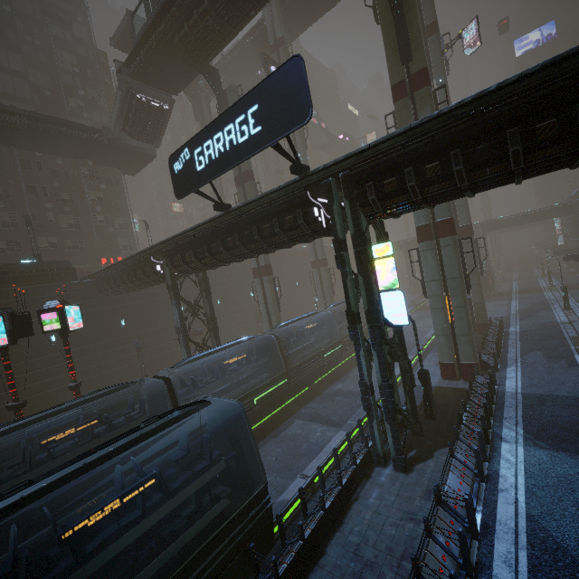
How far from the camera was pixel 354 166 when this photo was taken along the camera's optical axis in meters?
10.3

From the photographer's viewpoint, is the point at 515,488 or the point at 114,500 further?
the point at 515,488

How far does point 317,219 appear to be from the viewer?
12000 millimetres

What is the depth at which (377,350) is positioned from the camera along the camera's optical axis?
11383 millimetres

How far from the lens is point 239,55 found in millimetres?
41531

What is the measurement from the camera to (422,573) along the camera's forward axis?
7.09 meters

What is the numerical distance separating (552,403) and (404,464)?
888cm

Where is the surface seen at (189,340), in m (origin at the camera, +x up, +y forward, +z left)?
(-3.71, 21.03, 7.26)

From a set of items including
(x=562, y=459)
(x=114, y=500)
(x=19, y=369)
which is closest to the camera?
(x=114, y=500)

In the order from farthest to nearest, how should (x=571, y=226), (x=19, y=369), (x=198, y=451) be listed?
(x=571, y=226), (x=19, y=369), (x=198, y=451)

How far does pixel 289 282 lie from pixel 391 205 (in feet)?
134

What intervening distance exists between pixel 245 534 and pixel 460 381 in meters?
15.8

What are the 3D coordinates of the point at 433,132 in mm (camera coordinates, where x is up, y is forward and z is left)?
(4981, 9188, -4579)

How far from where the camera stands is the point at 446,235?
58.0 ft

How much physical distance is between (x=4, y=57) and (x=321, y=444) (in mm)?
51015

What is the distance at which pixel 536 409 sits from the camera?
45.8 ft

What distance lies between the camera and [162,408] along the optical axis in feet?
47.7

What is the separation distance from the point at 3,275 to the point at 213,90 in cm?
2374

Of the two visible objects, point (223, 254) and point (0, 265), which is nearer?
point (223, 254)

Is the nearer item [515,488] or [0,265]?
[515,488]

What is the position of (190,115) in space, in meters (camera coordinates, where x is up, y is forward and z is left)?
(44.67, 74.25, 25.41)

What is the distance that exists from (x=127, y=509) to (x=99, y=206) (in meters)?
40.0

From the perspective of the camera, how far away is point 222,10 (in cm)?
2053
